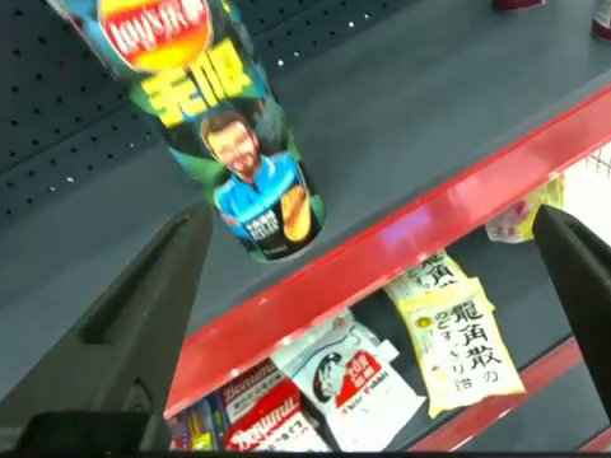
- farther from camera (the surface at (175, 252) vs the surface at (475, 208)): The surface at (475, 208)
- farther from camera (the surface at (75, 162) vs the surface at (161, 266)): The surface at (75, 162)
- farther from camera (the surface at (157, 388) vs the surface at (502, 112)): The surface at (502, 112)
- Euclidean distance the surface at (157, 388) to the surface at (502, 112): 29.2 cm
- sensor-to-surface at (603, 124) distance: 28.8 cm
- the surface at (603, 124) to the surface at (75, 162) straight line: 51.2 cm
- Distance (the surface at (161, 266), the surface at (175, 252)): 0.6 cm
